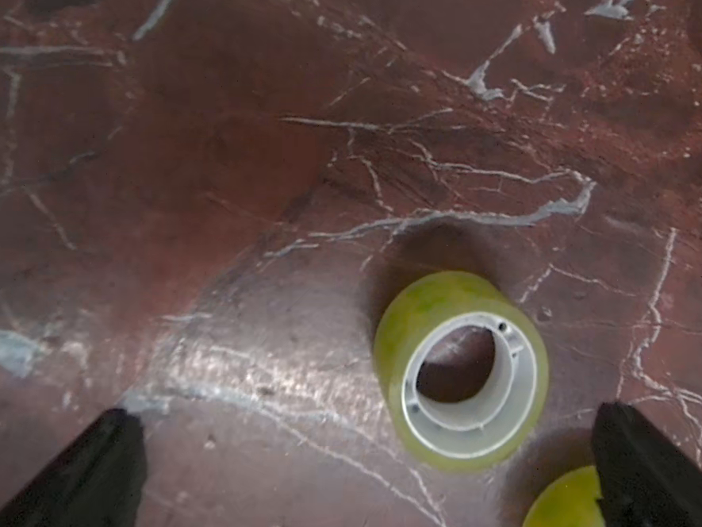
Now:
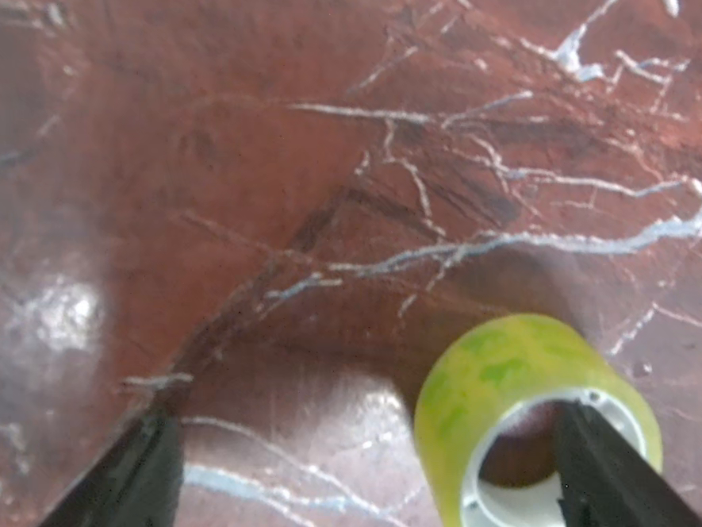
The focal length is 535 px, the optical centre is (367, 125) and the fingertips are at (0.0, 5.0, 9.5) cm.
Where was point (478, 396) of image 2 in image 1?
[414, 322]
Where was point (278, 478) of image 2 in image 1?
[272, 394]
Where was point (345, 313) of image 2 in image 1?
[321, 268]
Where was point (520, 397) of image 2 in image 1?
[443, 320]
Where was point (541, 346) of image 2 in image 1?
[460, 288]
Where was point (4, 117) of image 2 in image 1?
[84, 127]
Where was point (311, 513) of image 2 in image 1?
[296, 422]
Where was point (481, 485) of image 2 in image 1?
[419, 393]
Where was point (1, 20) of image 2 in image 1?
[86, 61]
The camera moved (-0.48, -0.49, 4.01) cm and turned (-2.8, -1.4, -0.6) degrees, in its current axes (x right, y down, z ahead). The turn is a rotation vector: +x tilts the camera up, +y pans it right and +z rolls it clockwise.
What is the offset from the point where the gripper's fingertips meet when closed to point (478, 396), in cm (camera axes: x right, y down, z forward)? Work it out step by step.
Match in image 1: (414, 322)
Lens distortion: small
Without the rotation = (414, 322) rotated by (2.8, 1.4, 0.6) degrees = (424, 294)
Shift in y = 294 - 396 = -102 px
Pixels from centre = 294 - 125 = 169 px
Depth = (focal length * move down - pixels from centre * move ahead) / shift = (535 * (-0.49) - 169 * 4.01) / (-102) = (-262.15 - 677.69) / (-102) = -939.84 / (-102) = 9.2 cm
Right of the camera: about 1.9 cm
Down from the camera: about 4.4 cm
From the fingertips = (right, down, depth) - fingertips = (1.9, 4.4, 9.2) - (0.0, 5.0, 9.5) = (1.9, -0.6, -0.3) cm
Would closing now pinch that exact spot? yes
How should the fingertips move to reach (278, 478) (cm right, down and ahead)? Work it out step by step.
Match in image 1: (272, 394)
Lens distortion: small
Without the rotation = (272, 394) rotated by (2.8, 1.4, 0.6) degrees = (285, 360)
Shift in y = 360 - 478 = -118 px
Pixels from centre = 360 - 125 = 235 px
Depth = (focal length * move down - pixels from centre * move ahead) / shift = (535 * (-0.49) - 235 * 4.01) / (-118) = (-262.15 - 942.35) / (-118) = -1204.5 / (-118) = 10.2 cm
Right of the camera: about -1.7 cm
Down from the camera: about 6.3 cm
From the fingertips = (right, down, depth) - fingertips = (-1.7, 6.3, 10.2) - (0.0, 5.0, 9.5) = (-1.7, 1.3, 0.7) cm
Would closing now pinch that exact spot? maybe
